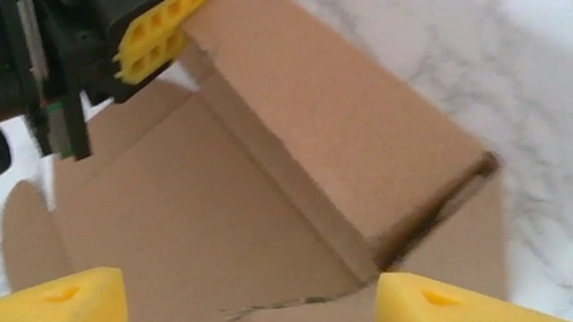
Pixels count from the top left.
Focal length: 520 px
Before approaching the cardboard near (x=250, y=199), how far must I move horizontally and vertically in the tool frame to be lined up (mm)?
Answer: left by 2 and down by 149
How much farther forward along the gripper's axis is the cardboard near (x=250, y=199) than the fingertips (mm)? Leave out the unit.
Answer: 234
